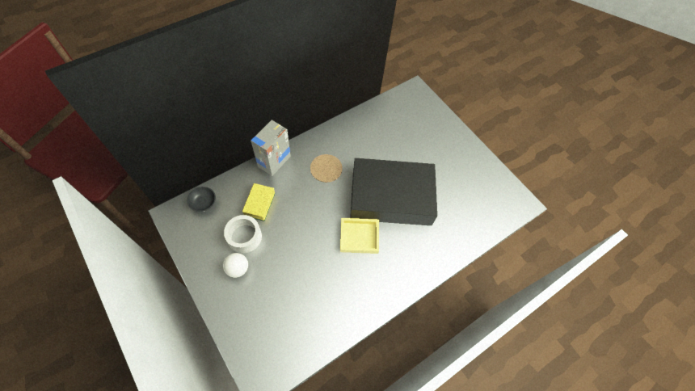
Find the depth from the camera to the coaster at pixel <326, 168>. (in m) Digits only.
1.32
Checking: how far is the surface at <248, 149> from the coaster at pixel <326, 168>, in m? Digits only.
0.45
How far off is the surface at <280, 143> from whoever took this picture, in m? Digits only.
1.22
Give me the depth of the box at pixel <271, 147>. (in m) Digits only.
1.19
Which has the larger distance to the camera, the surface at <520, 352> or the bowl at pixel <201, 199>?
surface at <520, 352>
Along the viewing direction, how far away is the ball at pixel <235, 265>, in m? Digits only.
1.09
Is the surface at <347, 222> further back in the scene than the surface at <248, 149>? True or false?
False
